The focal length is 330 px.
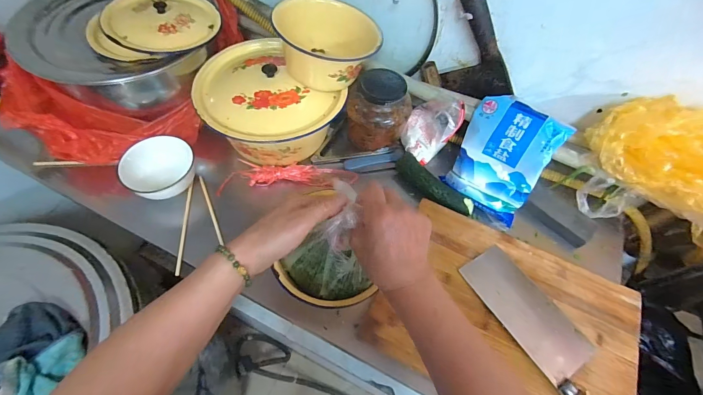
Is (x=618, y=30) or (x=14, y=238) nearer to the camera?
(x=618, y=30)

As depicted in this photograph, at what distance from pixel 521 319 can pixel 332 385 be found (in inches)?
34.44

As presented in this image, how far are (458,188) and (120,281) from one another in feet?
1.944

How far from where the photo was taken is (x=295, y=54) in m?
0.521

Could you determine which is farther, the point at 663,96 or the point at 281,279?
the point at 663,96

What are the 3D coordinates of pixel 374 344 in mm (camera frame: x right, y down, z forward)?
(32, 202, 456)

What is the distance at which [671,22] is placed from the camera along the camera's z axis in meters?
0.436

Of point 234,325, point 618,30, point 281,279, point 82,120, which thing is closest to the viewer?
point 281,279

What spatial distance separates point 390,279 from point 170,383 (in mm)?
211

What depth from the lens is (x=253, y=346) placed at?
4.019 ft

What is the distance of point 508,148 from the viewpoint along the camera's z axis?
0.543m

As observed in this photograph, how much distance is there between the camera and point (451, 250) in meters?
0.523

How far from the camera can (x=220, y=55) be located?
562 mm

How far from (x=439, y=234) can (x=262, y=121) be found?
33.4cm

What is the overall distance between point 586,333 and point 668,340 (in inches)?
10.34

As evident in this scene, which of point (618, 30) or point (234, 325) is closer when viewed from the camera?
point (618, 30)

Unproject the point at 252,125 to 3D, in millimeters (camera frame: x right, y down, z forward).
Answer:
(-154, -112, 515)

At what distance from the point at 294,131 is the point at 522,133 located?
36.5 cm

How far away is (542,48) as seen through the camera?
527mm

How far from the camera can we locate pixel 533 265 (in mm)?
522

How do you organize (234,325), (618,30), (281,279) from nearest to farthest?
(281,279) < (618,30) < (234,325)

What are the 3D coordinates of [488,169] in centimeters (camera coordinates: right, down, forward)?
(23.4, -4.8, 56.5)

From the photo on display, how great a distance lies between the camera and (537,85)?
0.564 metres
